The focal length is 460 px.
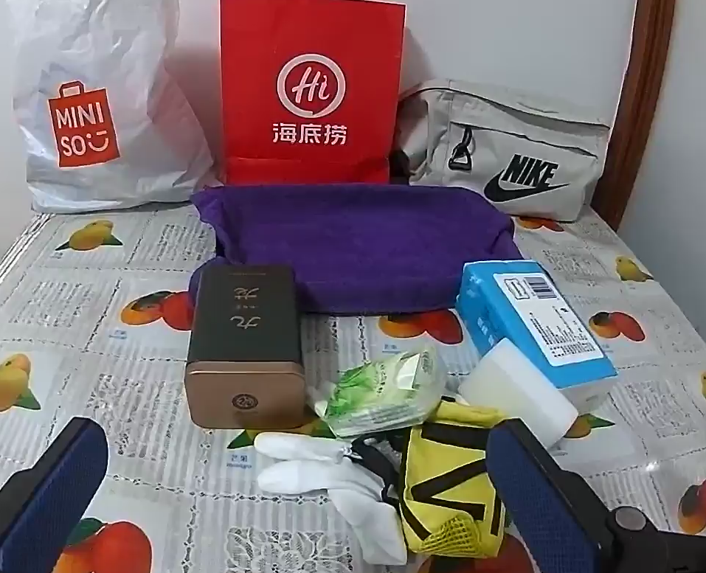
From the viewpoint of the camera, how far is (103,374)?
0.325m

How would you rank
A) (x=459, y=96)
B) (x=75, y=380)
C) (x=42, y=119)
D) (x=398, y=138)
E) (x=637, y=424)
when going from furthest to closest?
(x=398, y=138), (x=459, y=96), (x=42, y=119), (x=637, y=424), (x=75, y=380)

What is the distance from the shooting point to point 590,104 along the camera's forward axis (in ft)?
2.362

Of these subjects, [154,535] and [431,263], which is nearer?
[154,535]

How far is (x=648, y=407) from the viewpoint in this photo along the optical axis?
376 mm

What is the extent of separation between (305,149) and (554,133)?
0.374 m

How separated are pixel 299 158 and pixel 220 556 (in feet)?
1.596

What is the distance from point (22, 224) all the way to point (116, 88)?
0.449 metres

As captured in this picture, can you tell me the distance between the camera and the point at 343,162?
0.594 metres

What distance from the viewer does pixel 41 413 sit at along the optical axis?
28.1 centimetres

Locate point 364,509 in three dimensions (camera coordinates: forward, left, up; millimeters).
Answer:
(246, -10, -131)

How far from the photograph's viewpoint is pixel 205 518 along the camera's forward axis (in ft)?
0.821

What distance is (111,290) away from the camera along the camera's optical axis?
0.408 metres

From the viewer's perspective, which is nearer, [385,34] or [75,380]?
[75,380]

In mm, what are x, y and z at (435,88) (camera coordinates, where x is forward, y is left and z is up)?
(574, -119, 269)

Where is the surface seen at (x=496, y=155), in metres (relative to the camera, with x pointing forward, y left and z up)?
(0.595, -0.203, 0.182)

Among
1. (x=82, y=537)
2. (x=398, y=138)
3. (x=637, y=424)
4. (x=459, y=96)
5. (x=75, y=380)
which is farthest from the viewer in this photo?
(x=398, y=138)

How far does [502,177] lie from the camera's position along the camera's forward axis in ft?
1.997

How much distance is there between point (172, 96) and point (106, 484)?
43.4cm

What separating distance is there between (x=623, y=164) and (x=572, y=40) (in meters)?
0.260

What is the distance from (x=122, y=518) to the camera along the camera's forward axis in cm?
23.4

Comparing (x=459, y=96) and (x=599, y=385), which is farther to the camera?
(x=459, y=96)

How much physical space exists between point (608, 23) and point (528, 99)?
0.275 m
